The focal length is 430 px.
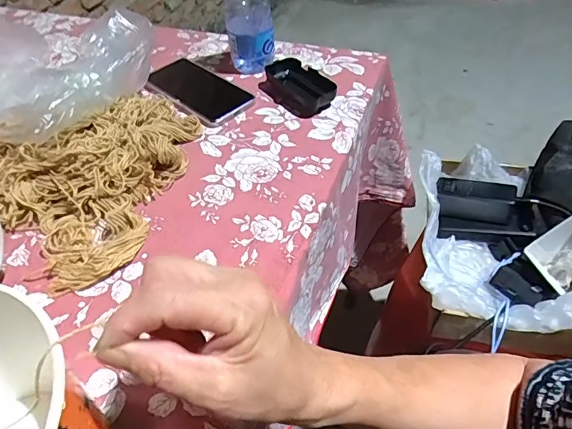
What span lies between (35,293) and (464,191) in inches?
25.22

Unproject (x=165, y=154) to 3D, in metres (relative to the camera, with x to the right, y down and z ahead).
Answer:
(-0.130, -0.065, 0.465)

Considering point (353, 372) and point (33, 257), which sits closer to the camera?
point (353, 372)

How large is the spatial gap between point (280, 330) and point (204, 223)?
9.49 inches

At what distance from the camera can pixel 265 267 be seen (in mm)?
399

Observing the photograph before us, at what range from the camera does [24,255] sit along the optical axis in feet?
1.405

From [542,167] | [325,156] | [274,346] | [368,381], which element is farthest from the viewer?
[542,167]

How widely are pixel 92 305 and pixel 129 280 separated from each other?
37 mm

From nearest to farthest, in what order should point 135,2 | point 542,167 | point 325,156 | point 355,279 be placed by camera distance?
point 325,156
point 542,167
point 355,279
point 135,2

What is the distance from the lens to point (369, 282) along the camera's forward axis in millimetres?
1076

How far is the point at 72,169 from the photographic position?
0.445 meters

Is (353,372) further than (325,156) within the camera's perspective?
No

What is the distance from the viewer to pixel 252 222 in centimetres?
43.8

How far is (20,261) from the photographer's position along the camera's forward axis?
42.4cm

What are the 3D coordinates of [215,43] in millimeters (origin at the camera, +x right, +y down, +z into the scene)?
(-116, -281, 707)

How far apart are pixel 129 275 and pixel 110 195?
3.75 inches

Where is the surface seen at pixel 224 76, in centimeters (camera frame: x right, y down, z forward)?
(-9.0, -20.2, 62.9)

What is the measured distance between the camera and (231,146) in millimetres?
525

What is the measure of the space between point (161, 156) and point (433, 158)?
512mm

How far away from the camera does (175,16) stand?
2.041 m

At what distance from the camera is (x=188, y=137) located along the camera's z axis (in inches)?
20.83

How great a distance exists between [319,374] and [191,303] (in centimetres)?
9.3

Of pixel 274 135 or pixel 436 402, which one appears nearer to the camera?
pixel 436 402
